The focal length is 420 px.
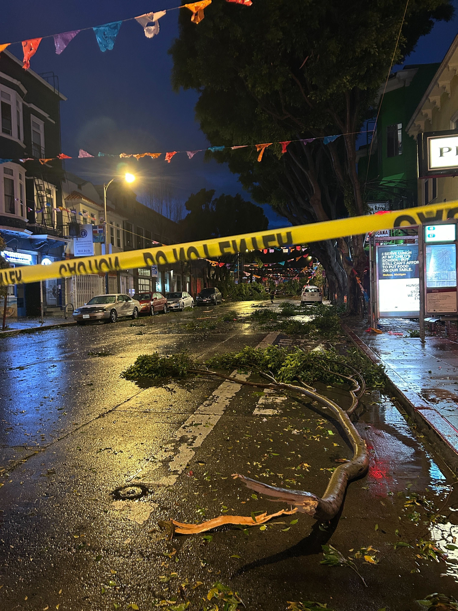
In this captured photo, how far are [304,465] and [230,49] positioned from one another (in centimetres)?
1686

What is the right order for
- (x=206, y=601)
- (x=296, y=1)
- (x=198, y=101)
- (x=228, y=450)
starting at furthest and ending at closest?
(x=198, y=101), (x=296, y=1), (x=228, y=450), (x=206, y=601)

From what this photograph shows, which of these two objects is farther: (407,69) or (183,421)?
(407,69)

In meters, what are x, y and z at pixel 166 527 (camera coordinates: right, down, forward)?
(-0.43, 1.54, 2.91)

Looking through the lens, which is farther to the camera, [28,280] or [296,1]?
[296,1]

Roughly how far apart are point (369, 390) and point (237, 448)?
137 inches

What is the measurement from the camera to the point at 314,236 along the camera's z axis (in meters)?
4.38

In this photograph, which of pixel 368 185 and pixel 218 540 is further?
pixel 368 185

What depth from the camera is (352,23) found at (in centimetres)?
1386

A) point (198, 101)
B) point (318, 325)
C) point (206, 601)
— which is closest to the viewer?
point (206, 601)

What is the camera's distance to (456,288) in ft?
38.4

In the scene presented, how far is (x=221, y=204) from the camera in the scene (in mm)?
53750

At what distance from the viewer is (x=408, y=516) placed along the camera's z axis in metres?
3.07

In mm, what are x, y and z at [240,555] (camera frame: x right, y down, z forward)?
(72, 1547, 2598)

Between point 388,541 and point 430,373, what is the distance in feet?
17.8

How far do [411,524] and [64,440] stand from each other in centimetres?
360

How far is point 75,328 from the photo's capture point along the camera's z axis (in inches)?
765

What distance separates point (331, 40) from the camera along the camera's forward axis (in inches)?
540

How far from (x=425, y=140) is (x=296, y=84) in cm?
912

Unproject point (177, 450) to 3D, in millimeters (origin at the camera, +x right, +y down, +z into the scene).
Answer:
(-543, 1512, 4383)

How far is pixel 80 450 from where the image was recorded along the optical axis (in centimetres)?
440

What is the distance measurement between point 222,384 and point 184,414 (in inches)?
75.5

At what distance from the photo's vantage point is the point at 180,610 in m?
2.15
